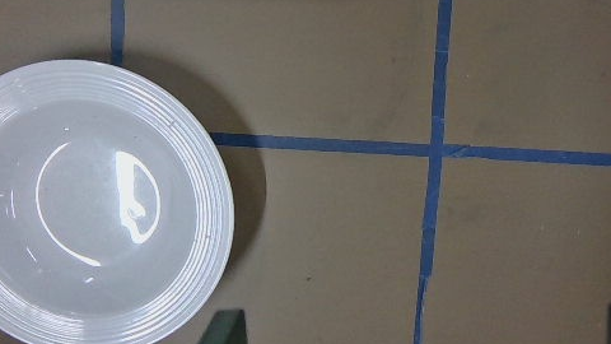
How much left-right adjustment before the fingers are lined up with the round white plate @ (101, 195)? 227 mm left
Moving forward 720 mm along where it's aimed, does the hand stay short of the round white plate @ (101, 195)? Yes or no? no
